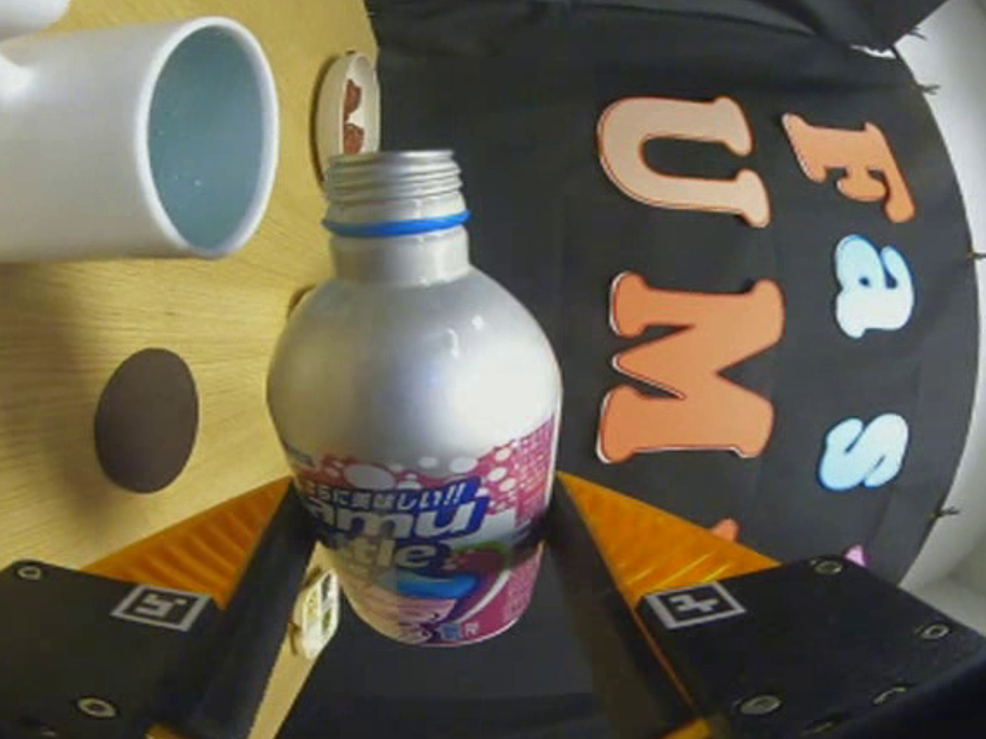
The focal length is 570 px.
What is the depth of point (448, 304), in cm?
10.8
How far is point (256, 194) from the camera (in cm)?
17.0
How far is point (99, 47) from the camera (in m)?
0.10
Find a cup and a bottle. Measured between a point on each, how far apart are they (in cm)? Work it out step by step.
Cup: pixel (82, 144), depth: about 10.0 cm
Bottle: pixel (413, 403), depth: about 10.1 cm
Offset across the image: about 9.1 cm
Depth offset = 10.1 - 10.0 = 0.1 cm
Total distance = sqrt(offset across the image^2 + depth offset^2) = sqrt(9.1^2 + 0.1^2) = 9.1 cm
